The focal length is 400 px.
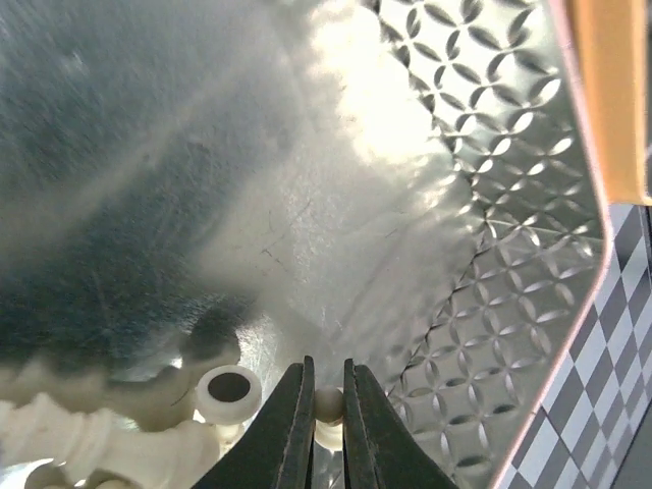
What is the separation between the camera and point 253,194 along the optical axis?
99 millimetres

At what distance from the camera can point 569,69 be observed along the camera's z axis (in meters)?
0.089

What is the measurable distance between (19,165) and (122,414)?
57 millimetres

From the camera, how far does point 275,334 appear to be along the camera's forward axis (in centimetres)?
11.2

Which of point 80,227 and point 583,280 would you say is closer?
point 80,227

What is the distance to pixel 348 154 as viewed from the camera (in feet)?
0.374

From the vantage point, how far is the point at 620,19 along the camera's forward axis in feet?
0.281

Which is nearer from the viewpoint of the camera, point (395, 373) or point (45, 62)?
point (45, 62)

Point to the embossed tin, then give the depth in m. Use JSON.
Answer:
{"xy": [489, 255], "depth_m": 0.154}

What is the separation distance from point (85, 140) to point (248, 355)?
2.52 inches

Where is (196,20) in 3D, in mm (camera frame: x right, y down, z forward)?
(-28, -48, 84)

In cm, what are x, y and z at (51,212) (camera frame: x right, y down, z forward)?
(-5.3, -0.7, 7.5)

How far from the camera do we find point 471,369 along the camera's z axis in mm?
133

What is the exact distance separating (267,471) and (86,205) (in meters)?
0.061

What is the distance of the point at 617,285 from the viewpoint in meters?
0.232

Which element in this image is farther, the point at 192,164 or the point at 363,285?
the point at 363,285

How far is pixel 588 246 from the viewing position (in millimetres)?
128

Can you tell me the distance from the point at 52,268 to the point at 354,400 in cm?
6.3
